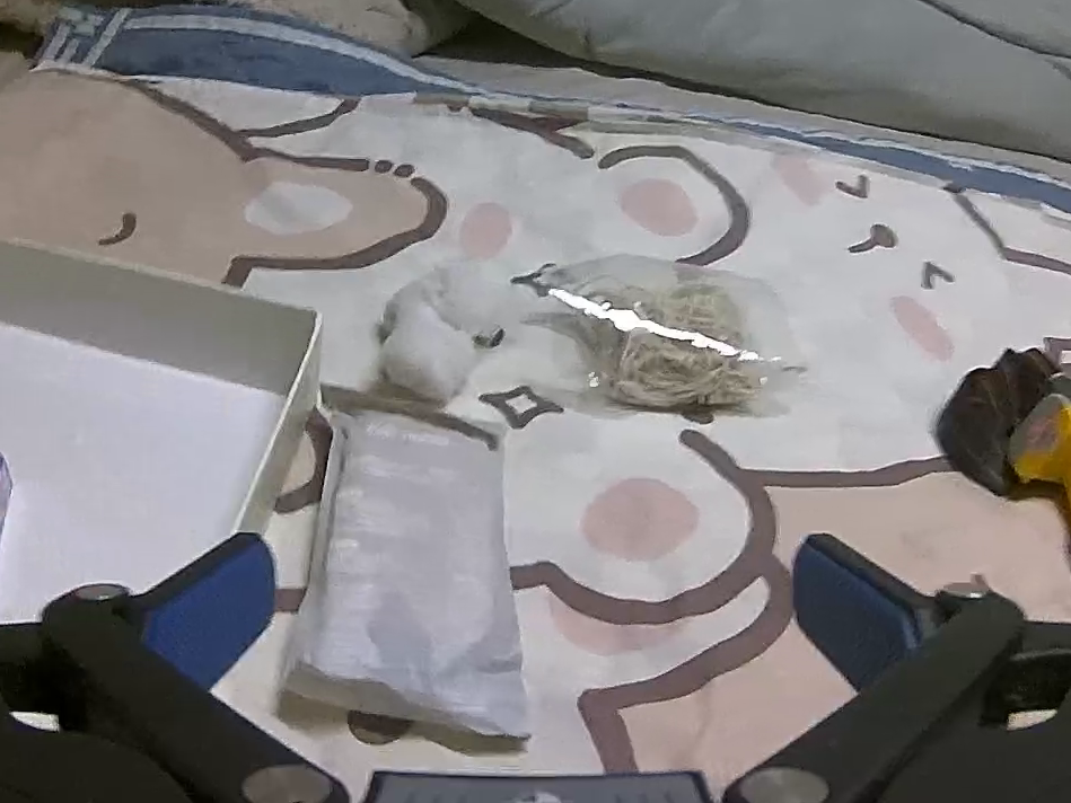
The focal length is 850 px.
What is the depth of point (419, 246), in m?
0.468
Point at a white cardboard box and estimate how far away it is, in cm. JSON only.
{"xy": [296, 394], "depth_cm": 30.9}
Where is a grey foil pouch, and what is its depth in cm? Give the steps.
Location: (414, 563)
Endpoints: (311, 551), (512, 587)
Size in pixels = sqrt((512 - 311)^2 + (587 - 551)^2) = 204 px
Actual size: about 7.3 cm
Depth = focal length * actual size / size in pixels = 850 * 7.3 / 204 = 30.4 cm
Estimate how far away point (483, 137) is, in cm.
53.7
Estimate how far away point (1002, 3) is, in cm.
68.5
